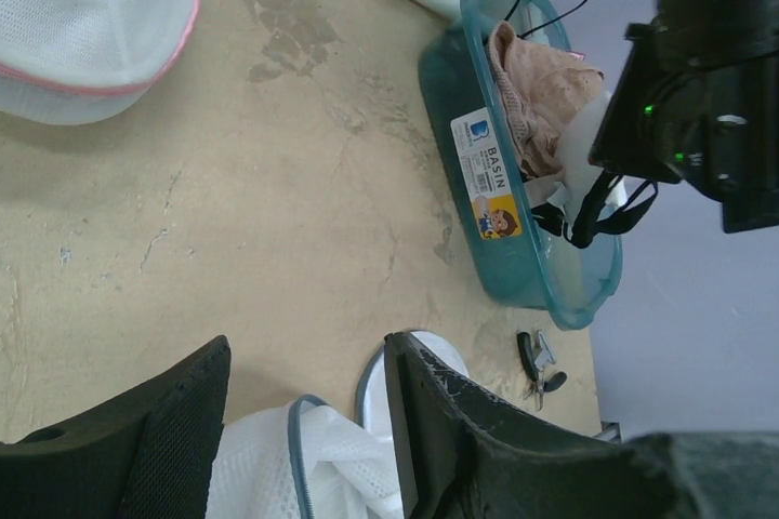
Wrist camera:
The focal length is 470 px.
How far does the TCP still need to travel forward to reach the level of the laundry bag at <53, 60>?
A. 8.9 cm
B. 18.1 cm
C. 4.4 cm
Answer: A
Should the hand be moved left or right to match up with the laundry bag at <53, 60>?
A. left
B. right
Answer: A
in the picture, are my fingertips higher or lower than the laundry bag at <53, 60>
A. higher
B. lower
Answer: B
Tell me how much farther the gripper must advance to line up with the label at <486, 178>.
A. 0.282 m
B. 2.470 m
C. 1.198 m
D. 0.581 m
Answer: A
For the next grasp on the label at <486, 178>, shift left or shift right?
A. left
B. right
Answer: B
